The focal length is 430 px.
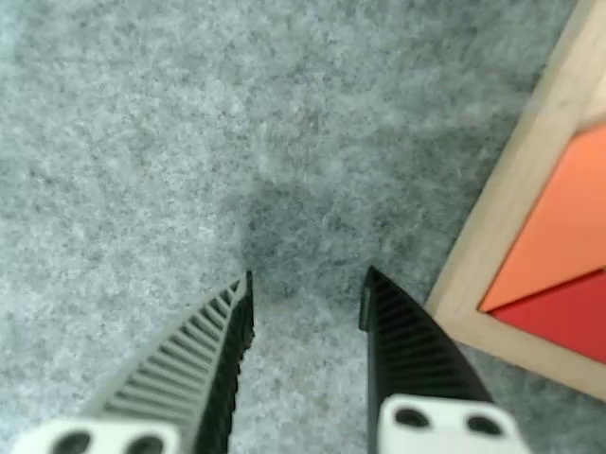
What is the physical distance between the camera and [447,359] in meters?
0.09

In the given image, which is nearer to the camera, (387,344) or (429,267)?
(387,344)

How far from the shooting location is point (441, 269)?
4.50 inches

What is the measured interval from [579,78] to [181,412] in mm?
109

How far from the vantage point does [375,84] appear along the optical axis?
0.10 meters

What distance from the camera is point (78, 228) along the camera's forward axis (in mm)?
116

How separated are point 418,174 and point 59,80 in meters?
0.09

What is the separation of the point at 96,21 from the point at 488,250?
0.11 meters

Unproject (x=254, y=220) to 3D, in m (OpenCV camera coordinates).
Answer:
(-0.010, 0.000, 0.113)

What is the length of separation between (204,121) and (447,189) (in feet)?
0.21

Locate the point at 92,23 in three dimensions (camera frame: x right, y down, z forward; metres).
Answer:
(-0.048, -0.048, 0.104)

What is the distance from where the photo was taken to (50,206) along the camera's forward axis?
116mm

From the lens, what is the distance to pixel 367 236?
113 millimetres

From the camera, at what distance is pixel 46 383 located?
0.419ft

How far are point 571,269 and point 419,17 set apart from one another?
0.07m

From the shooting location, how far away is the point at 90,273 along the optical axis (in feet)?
0.39

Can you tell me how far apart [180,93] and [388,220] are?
61 mm

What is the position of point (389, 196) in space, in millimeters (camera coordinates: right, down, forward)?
(25, -7, 110)

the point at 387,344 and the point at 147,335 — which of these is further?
the point at 147,335

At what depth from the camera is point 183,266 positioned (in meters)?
0.12
